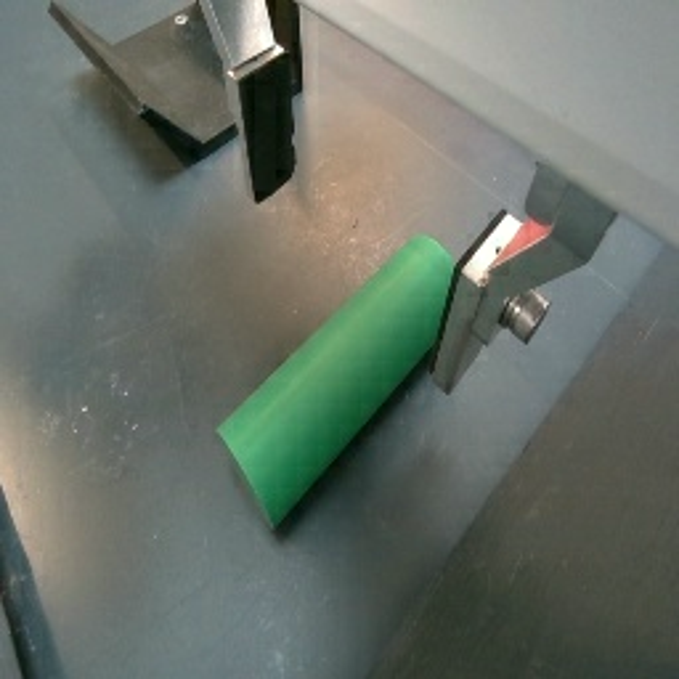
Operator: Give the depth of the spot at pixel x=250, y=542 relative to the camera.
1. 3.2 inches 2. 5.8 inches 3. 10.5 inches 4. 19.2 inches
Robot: 2
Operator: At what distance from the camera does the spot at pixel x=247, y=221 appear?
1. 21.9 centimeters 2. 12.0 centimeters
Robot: 1
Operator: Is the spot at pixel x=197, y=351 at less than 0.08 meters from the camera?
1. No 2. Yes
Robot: 1
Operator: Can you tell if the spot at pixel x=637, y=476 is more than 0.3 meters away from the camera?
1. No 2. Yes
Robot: 1
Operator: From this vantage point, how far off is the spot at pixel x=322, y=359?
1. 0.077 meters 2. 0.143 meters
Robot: 2
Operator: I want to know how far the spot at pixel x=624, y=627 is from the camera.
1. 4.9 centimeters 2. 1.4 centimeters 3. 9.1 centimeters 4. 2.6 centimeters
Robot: 3
